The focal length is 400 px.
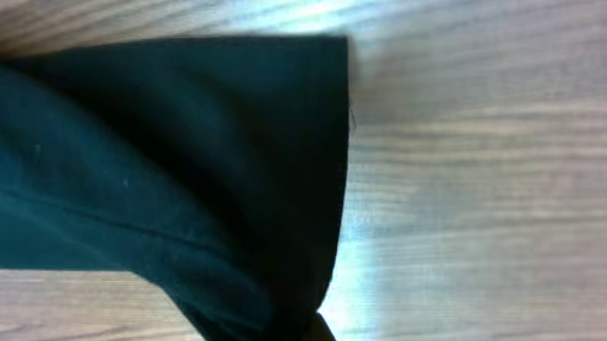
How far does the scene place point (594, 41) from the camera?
216mm

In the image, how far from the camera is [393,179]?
0.257 m

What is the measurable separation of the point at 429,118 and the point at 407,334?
0.167 m

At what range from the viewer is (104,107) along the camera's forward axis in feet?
0.840

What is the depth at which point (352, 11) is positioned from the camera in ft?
0.741

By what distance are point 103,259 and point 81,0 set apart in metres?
0.178

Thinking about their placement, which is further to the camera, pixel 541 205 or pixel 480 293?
pixel 480 293

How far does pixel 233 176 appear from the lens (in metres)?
0.258

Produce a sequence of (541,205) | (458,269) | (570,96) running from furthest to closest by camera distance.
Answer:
(458,269), (541,205), (570,96)

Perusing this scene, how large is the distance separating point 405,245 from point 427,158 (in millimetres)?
64

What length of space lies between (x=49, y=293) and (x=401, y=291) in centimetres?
29.7

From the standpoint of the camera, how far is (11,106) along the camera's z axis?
0.251 m

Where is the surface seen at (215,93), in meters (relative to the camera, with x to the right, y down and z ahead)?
(-0.054, -0.046, 0.243)

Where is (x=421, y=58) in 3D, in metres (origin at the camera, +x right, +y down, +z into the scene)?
(0.067, -0.063, 0.230)

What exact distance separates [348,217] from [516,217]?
4.21 inches

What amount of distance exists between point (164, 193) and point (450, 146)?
18.3cm

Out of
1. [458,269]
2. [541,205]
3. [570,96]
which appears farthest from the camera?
[458,269]

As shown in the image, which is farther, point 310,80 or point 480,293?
point 480,293

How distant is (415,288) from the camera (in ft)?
0.933

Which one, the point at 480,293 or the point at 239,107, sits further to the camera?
the point at 480,293

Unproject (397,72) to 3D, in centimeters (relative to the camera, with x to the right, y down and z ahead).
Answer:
(5.5, -5.6, 23.4)

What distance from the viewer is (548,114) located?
231 millimetres

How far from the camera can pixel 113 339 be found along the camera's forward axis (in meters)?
0.344
